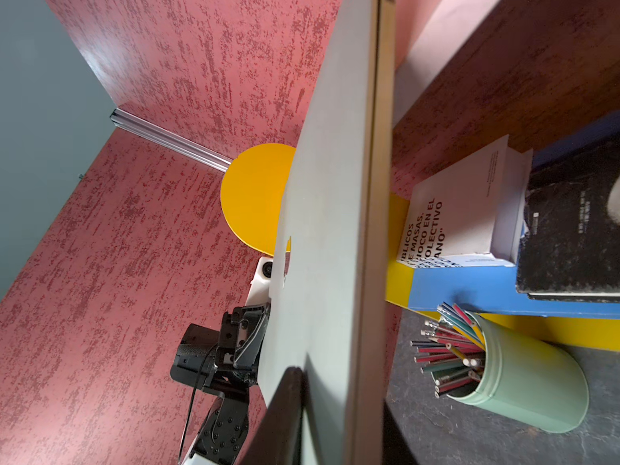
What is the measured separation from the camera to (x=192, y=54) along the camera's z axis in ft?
1.582

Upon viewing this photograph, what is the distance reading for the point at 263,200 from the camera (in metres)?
0.493

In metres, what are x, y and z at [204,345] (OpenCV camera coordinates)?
(-0.148, 0.149, 0.390)

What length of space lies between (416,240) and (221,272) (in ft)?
1.737

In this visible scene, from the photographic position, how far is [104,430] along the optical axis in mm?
629

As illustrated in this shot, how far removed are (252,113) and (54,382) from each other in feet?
2.323

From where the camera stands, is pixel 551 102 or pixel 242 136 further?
pixel 242 136

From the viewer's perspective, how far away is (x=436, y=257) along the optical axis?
1.329 ft

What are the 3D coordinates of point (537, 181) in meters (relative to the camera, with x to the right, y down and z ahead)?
(0.268, -0.056, 0.301)

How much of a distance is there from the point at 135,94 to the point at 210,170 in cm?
23.9

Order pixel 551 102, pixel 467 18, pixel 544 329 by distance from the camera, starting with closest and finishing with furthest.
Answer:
pixel 467 18, pixel 551 102, pixel 544 329

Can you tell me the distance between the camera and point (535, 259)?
10.64 inches

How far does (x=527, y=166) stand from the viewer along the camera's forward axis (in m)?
0.339

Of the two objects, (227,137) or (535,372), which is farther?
(227,137)

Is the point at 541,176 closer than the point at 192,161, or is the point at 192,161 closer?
the point at 541,176

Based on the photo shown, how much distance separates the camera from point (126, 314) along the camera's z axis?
0.689 meters

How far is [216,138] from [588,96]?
0.732m

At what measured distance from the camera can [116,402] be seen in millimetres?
646

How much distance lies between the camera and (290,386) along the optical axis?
0.262 feet

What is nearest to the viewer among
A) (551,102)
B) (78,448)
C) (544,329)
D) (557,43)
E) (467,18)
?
(467,18)

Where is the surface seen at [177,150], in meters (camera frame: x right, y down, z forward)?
(-0.386, -0.225, 0.803)

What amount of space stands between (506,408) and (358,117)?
15.75 inches

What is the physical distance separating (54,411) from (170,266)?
35.4 centimetres
